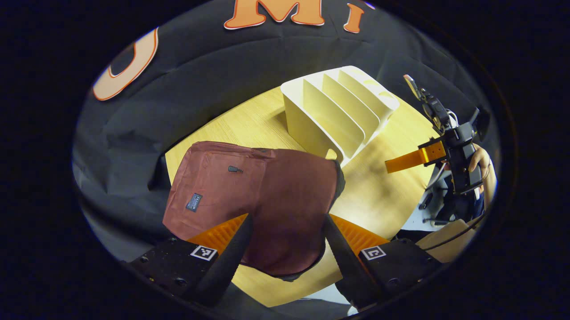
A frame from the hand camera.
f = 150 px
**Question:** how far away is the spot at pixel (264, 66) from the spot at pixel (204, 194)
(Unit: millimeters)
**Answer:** 510 mm

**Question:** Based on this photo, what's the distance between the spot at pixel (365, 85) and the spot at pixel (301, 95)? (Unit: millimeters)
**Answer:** Close to 241 mm.

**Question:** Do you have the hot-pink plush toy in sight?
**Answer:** no

